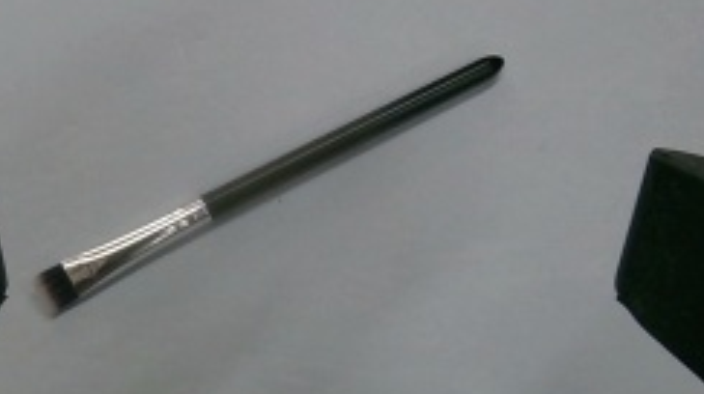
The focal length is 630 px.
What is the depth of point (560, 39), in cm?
19.9
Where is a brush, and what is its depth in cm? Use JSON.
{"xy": [270, 175], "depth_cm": 17.8}
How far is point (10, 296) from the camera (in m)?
0.16
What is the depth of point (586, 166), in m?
0.18
